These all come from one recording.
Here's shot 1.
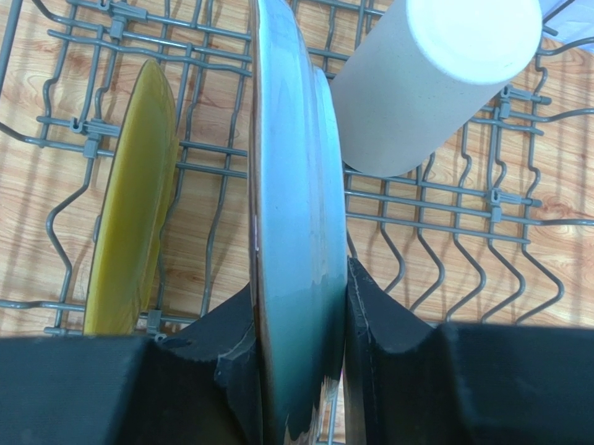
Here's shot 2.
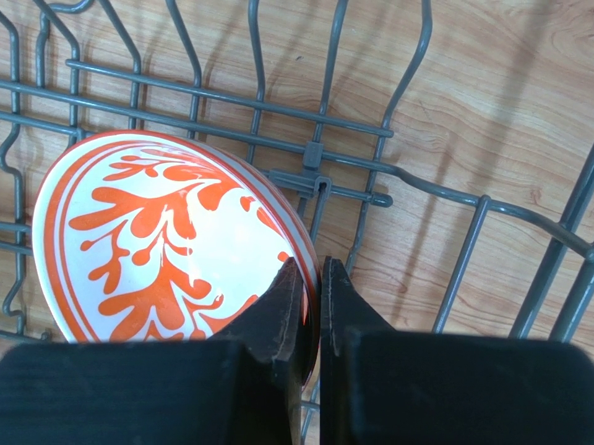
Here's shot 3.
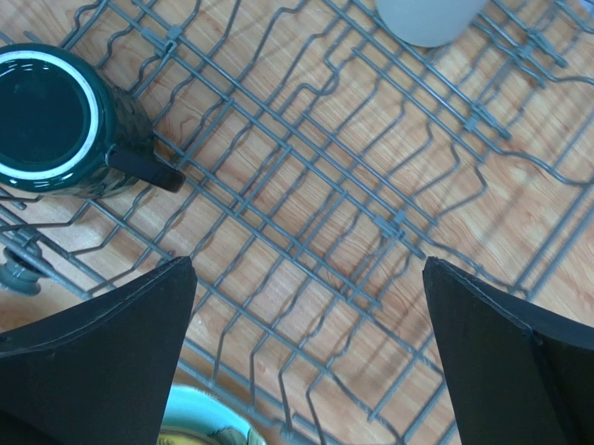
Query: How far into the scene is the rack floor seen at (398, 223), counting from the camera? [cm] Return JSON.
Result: {"value_cm": 33.4}
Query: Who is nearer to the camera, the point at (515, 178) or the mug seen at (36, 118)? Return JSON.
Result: {"value": "mug seen at (36, 118)"}
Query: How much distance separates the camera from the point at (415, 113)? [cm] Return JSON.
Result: {"value_cm": 34.3}
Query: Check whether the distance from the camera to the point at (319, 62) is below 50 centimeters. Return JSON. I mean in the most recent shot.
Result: {"value": true}
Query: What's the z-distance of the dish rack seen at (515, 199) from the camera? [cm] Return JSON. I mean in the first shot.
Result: {"value_cm": 30.2}
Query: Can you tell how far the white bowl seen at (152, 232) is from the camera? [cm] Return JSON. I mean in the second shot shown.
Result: {"value_cm": 16.3}
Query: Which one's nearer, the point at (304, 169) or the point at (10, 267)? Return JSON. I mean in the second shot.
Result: {"value": "point at (304, 169)"}
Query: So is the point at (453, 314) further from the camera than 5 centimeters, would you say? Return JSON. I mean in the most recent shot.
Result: {"value": true}
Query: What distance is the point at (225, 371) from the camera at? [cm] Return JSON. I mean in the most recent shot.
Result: {"value_cm": 33.0}
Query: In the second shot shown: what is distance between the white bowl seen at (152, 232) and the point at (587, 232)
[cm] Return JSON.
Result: {"value_cm": 20.3}
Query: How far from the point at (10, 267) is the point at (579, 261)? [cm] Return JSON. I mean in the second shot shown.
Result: {"value_cm": 30.4}
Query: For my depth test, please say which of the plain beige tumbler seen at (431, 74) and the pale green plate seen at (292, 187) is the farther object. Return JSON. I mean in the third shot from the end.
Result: {"value": "plain beige tumbler"}
